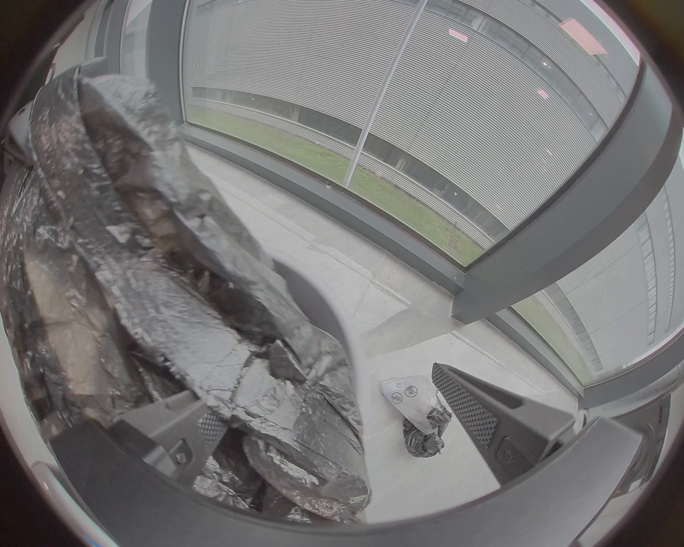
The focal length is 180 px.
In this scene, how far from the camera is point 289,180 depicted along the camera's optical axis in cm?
51.1

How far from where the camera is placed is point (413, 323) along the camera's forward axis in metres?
0.434

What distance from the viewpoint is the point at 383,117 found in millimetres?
347

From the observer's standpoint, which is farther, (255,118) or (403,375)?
(255,118)

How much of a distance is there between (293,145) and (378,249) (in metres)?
0.420

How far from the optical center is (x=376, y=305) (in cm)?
43.1

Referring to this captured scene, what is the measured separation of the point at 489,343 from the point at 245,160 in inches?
39.19

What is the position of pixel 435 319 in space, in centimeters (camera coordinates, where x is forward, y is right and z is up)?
(45.5, 24.9, -12.0)

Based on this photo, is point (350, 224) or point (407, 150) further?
point (350, 224)

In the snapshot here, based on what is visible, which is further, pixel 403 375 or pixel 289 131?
pixel 289 131

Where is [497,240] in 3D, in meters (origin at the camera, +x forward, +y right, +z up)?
(0.411, 0.425, 0.094)

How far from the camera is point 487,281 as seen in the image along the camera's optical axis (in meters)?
0.407

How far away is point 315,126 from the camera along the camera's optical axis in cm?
42.8

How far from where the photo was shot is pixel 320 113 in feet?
1.299

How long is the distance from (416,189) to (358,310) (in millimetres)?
345

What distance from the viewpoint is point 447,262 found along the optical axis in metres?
0.513

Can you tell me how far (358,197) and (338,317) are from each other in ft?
1.561

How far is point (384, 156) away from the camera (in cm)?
41.8

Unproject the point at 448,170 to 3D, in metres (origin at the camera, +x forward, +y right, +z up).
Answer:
(0.368, 0.254, 0.249)

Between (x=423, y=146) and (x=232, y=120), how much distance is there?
2.209ft

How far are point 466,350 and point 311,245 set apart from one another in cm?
51.5
